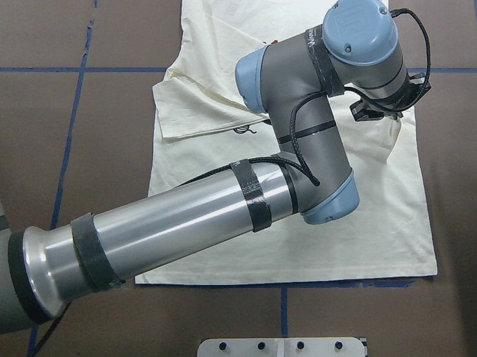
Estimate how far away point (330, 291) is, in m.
0.757
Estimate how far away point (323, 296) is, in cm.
75.3
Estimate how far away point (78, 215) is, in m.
0.793
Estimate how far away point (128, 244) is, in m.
0.454
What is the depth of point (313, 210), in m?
0.522
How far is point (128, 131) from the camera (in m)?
0.853
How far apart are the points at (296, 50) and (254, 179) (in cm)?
15.3
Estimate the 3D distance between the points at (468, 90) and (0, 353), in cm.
92.5
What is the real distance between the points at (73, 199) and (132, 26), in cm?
36.3
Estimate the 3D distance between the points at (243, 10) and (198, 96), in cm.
21.7
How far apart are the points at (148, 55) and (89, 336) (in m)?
0.512
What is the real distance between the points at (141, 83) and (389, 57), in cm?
55.5
